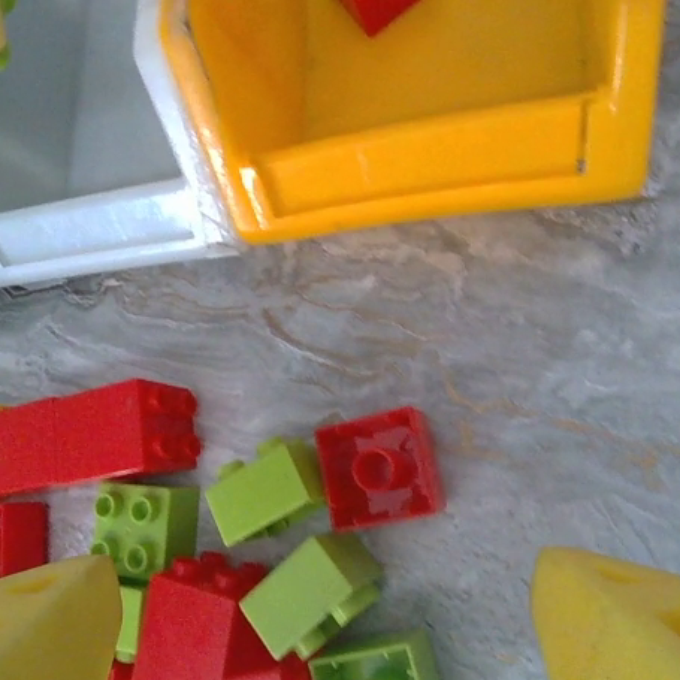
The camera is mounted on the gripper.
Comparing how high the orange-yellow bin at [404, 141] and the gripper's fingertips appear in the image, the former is higher.
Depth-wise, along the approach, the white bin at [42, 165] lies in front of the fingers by 20.1 cm.
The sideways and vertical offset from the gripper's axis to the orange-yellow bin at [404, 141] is 2.3 cm to the right and 5.8 cm up.
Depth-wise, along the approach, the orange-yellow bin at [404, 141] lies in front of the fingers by 10.3 cm.
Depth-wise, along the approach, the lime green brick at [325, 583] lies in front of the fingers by 5.2 cm.
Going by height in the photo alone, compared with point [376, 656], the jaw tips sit higher.
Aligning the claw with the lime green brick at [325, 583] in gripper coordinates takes 0.1 cm to the right and 5.5 cm down.
